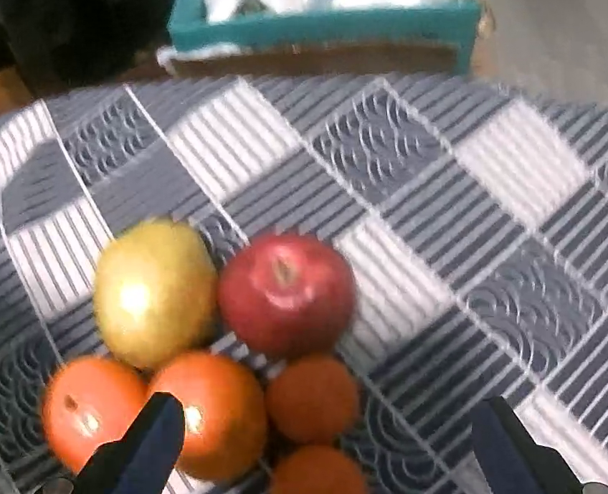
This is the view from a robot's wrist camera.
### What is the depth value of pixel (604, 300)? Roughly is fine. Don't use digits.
nine inches

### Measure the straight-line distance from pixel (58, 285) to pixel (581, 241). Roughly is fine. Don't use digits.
fourteen inches

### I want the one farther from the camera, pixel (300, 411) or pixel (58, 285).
pixel (58, 285)

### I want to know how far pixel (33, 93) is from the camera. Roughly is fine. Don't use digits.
thirty-one inches

